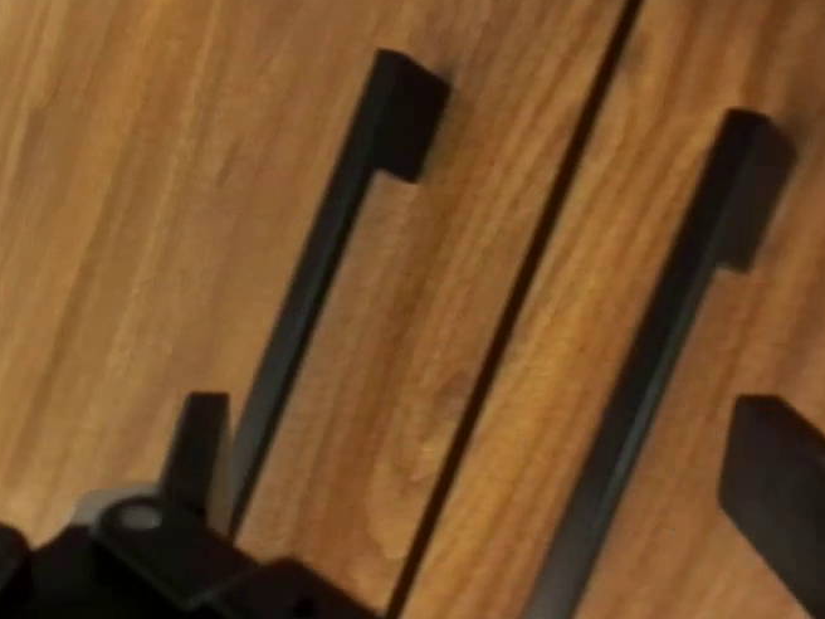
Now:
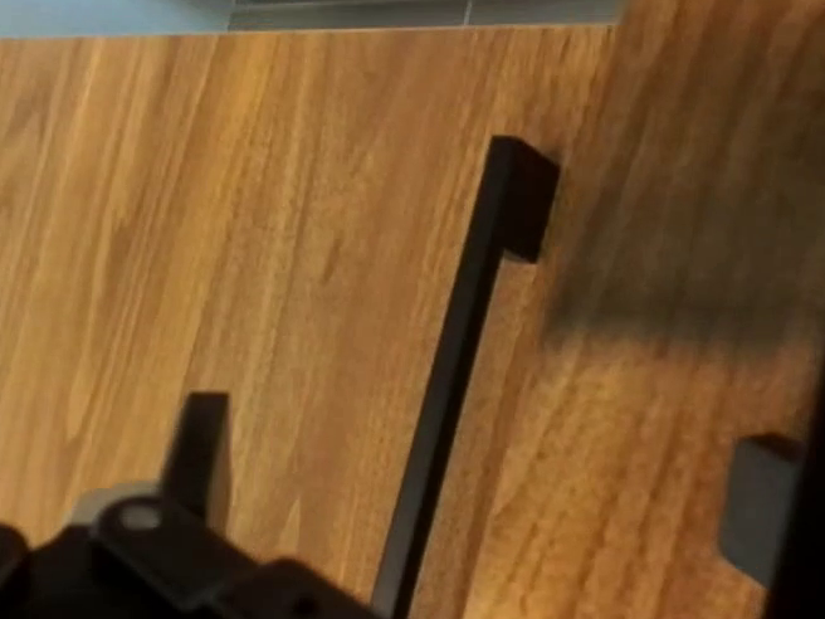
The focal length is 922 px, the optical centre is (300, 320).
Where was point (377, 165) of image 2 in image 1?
[282, 68]
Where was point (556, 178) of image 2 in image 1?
[445, 97]
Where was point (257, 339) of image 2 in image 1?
[151, 235]
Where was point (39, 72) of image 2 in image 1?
out of view
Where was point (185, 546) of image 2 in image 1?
on the gripper
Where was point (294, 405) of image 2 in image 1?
[179, 305]
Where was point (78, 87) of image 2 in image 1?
out of view
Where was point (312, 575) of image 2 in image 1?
on the gripper
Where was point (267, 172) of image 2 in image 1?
[178, 65]
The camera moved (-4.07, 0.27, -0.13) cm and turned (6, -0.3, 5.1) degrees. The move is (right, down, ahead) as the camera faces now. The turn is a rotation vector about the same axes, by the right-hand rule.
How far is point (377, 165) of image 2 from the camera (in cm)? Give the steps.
In image 1: (282, 68)
Lens distortion: small
With the camera's turn undone = (282, 68) rotated by (-6, 0.3, -5.1) degrees = (270, 171)
Parallax in x = 270 - 377 = -107 px
Pixels from centre = 270 - 300 = -30 px
Depth = (focal length · move right - pixels from centre · move ahead) / parallax = (922 · (-4.07) - (-30) · (-0.13)) / (-107) = (-3752.54 - 3.9) / (-107) = -3756.44 / (-107) = 35.1 cm
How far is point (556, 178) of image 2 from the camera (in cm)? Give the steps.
In image 1: (445, 97)
Lens distortion: small
With the camera's turn undone = (445, 97) rotated by (-6, 0.3, -5.1) degrees = (431, 185)
Parallax in x = 431 - 556 = -125 px
Pixels from centre = 431 - 300 = 131 px
Depth = (focal length · move right - pixels from centre · move ahead) / parallax = (922 · (-4.07) - 131 · (-0.13)) / (-125) = (-3752.54 - (-17.03)) / (-125) = -3735.51 / (-125) = 29.9 cm
